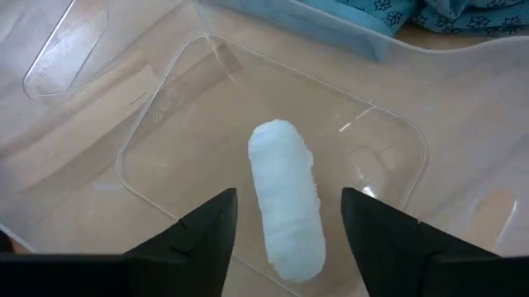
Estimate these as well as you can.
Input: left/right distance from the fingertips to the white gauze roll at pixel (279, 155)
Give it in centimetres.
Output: left 0.4 cm
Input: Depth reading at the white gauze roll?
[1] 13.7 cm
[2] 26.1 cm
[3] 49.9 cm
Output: 1
